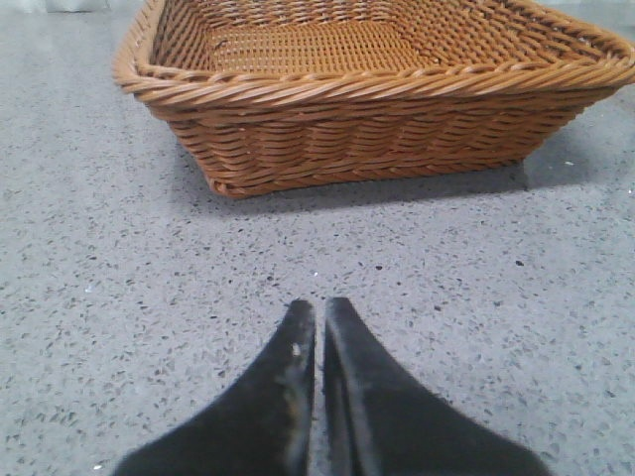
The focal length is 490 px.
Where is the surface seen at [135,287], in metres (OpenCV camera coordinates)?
(-0.071, 0.027, 0.191)

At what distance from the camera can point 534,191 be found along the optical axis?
254mm

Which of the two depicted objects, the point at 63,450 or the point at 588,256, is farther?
the point at 588,256

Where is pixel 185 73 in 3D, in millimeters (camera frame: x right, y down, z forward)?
(-49, -53, 181)

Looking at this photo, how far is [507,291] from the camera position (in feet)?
0.64

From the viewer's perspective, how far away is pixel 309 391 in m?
0.07

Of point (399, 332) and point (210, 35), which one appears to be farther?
point (210, 35)

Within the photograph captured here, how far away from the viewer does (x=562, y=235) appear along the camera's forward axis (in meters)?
0.22

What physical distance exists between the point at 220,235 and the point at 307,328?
5.19 inches

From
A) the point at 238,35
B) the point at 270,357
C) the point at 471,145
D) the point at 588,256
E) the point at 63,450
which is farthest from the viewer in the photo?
the point at 238,35

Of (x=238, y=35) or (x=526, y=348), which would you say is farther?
(x=238, y=35)

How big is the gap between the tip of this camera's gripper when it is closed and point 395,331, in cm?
6.6

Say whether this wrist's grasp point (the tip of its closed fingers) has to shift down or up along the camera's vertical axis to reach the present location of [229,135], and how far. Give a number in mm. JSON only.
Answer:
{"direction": "up", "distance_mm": 68}

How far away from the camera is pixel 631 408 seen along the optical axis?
0.15 meters

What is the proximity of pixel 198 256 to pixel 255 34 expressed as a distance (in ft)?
0.96

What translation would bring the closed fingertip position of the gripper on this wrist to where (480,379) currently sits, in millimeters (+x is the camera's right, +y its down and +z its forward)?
(53, 19, 44)

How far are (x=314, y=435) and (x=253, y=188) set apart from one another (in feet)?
0.41

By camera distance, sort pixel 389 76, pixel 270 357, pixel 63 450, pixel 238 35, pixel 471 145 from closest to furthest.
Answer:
pixel 270 357 < pixel 63 450 < pixel 389 76 < pixel 471 145 < pixel 238 35

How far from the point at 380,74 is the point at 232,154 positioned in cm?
7.1

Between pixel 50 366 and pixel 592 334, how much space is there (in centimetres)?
18.6

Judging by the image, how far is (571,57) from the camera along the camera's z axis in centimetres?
26.4

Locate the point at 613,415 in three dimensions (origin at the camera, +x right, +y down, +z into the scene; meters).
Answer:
(0.090, 0.060, 0.150)

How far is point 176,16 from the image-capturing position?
1.104ft

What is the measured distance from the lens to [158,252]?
0.682 ft

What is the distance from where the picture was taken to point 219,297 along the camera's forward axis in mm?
187

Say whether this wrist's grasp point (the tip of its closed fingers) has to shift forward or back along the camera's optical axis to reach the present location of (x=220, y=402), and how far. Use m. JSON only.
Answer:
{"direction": "back", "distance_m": 0.048}

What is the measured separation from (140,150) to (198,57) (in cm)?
9.9
